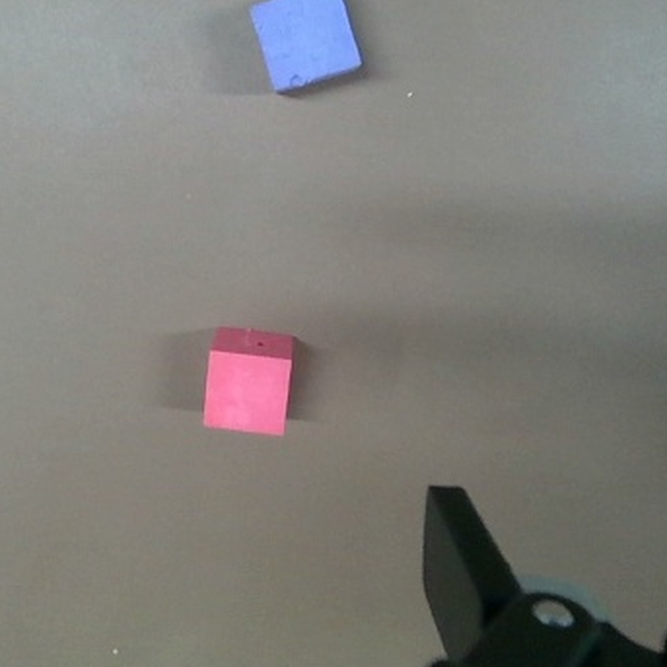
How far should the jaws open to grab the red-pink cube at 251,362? approx. 5.9 cm
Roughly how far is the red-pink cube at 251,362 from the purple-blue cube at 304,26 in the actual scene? approx. 23.6 cm
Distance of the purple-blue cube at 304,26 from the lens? approx. 50.0 cm
